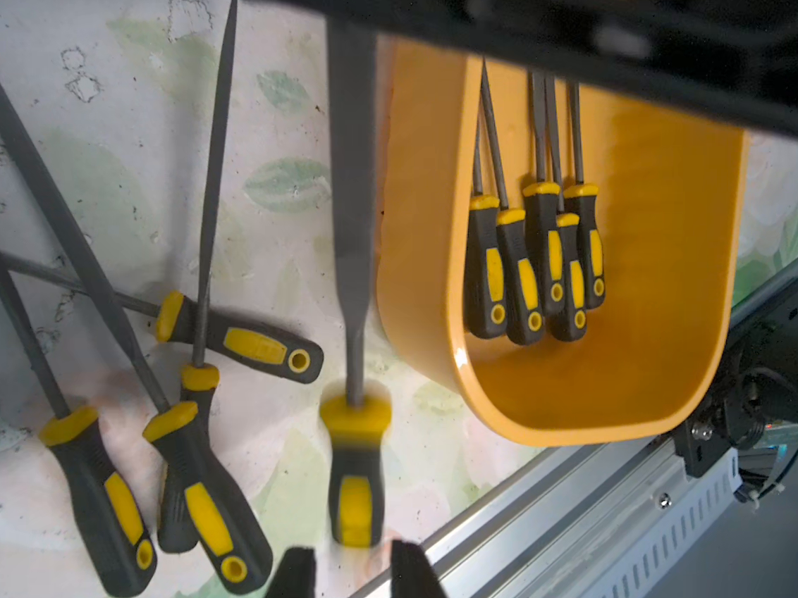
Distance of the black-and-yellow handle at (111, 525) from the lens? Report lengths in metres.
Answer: Around 0.145 metres.
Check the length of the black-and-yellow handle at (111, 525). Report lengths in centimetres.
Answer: Around 5.8 centimetres.
